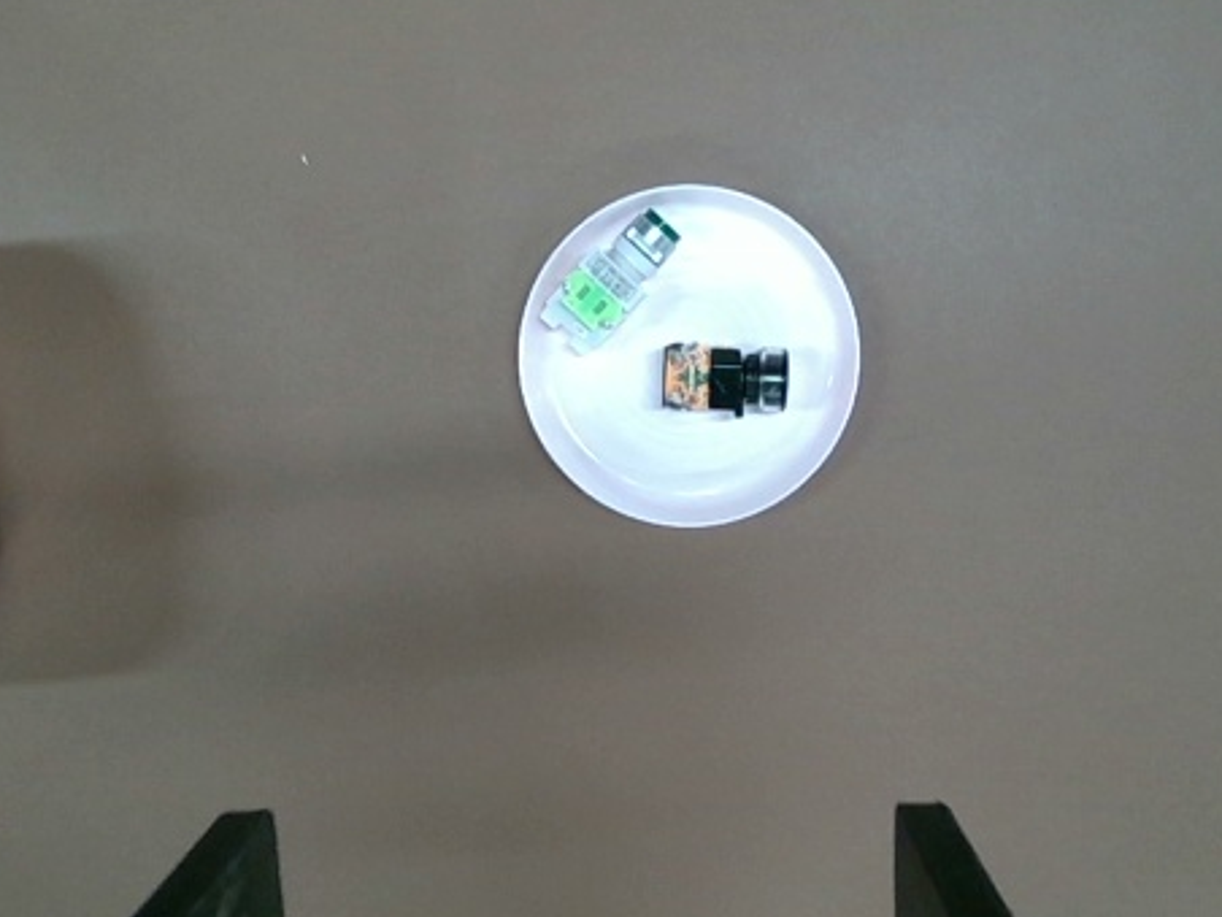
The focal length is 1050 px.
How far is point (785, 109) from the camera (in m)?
0.566
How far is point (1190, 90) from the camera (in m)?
0.553
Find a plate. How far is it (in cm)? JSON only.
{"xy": [747, 279], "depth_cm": 57.3}
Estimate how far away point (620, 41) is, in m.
0.565
